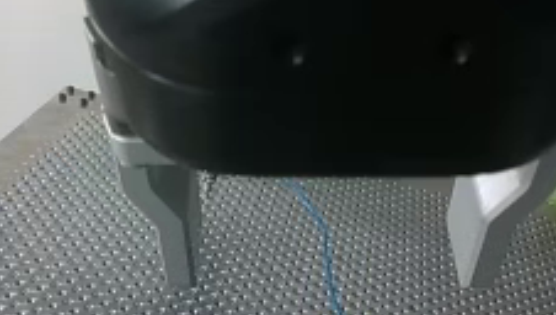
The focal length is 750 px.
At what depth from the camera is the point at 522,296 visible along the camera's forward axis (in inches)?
31.80

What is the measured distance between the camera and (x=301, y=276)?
0.767 metres

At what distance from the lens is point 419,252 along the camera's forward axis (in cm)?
85.2

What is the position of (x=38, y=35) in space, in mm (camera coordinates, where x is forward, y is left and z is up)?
(1579, 496, 250)

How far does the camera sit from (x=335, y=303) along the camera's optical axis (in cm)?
72.8

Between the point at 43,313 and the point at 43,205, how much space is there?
0.593 ft

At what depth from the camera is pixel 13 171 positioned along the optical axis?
0.853 meters

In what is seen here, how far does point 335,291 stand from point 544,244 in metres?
0.319

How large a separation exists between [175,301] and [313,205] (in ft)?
0.869

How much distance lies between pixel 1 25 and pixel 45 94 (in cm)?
16.2

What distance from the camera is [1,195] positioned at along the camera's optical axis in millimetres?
802

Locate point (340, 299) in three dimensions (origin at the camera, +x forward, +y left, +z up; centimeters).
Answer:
(74.6, -6.4, -14.3)

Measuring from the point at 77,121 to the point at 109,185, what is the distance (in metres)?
0.166

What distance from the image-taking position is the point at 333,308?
0.728m

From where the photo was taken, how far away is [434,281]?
0.804m

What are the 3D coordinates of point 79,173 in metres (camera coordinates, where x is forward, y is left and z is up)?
(0.876, 0.232, -0.019)

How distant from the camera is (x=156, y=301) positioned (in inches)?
27.16
